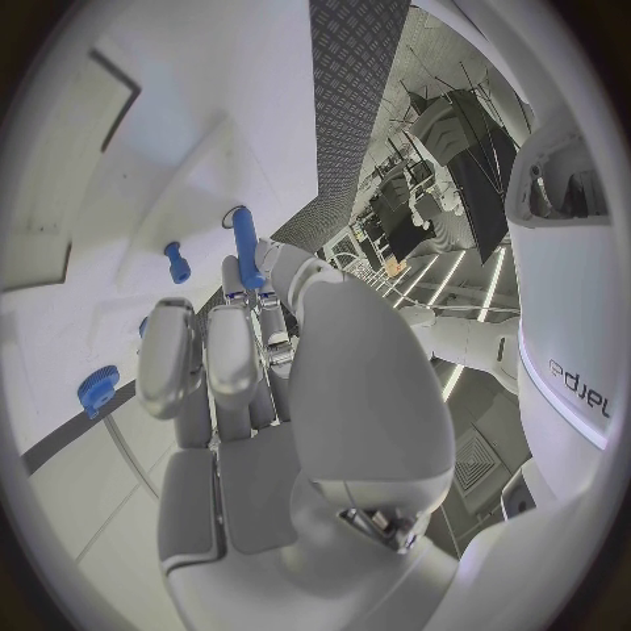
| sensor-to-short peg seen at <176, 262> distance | 0.09 metres. |
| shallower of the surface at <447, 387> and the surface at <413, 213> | The surface at <447, 387>. |
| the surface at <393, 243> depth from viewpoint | 2.87 metres. |
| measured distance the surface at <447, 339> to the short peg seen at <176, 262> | 0.51 metres. |
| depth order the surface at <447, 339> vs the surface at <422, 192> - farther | The surface at <422, 192>. |
